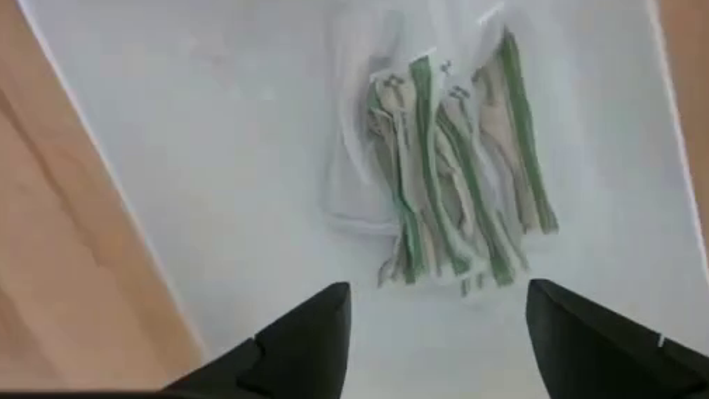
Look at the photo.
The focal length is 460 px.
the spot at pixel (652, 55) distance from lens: 16 cm
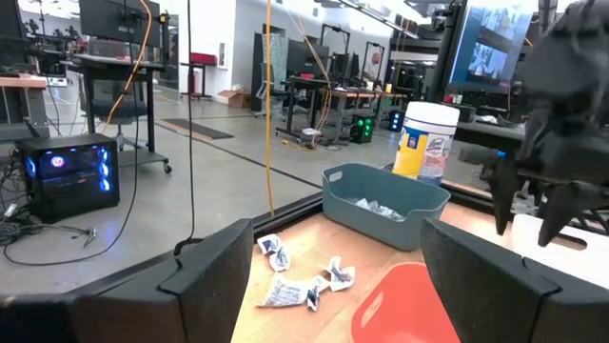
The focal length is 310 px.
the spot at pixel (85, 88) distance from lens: 228 cm
